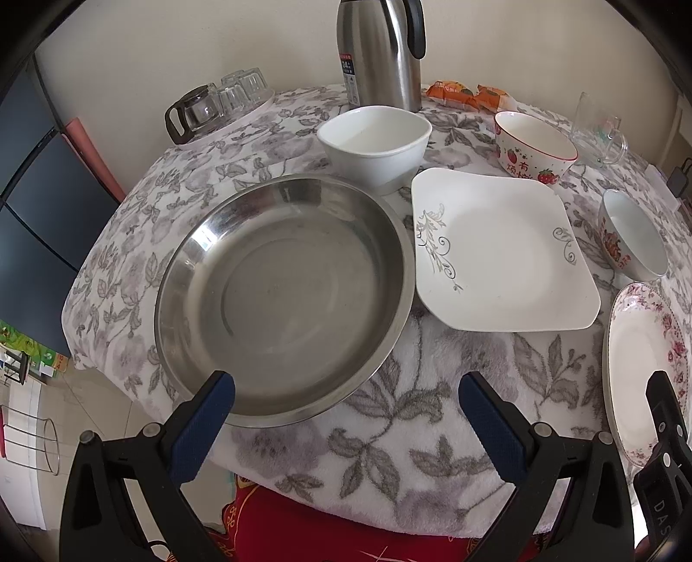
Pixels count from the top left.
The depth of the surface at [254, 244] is 26 cm.
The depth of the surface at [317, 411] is 15 cm.
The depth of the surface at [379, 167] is 22 cm.
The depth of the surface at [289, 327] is 21 cm.
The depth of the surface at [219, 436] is 17 cm.
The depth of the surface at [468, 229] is 22 cm.
